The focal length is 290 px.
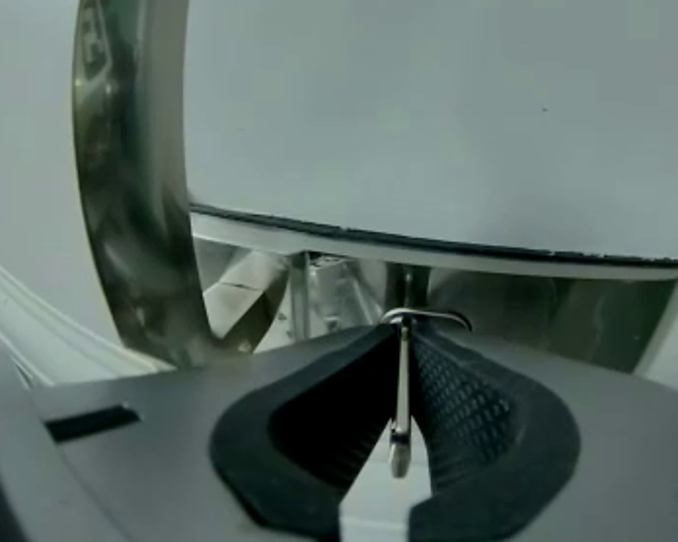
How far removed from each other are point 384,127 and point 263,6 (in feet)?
0.223

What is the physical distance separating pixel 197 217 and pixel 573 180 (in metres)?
0.160

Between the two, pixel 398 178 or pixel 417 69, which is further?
pixel 398 178

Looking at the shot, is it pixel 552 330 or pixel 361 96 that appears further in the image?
pixel 552 330

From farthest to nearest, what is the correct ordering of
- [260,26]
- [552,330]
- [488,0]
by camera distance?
[552,330] → [260,26] → [488,0]

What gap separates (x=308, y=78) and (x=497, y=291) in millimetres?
112

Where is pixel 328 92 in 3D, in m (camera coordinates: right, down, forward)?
(-0.006, -0.063, 0.094)

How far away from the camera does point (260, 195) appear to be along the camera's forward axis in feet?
0.400

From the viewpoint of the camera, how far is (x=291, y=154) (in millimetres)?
110

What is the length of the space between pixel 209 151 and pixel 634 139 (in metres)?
0.178

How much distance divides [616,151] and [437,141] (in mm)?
74

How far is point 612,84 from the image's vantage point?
0.062 meters

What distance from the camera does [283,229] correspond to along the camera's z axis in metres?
0.124

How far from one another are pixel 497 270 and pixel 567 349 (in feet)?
0.249

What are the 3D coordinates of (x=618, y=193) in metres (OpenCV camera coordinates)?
(0.111, -0.024, 0.082)

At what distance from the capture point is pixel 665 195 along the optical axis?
0.075m

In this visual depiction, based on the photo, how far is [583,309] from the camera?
107mm

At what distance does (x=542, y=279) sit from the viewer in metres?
0.103

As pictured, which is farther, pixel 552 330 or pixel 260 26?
pixel 552 330

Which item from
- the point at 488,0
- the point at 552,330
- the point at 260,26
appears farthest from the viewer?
the point at 552,330

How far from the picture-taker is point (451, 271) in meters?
0.110

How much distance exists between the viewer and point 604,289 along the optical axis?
0.099m

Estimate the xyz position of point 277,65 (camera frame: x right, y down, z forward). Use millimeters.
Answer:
(-27, -75, 94)
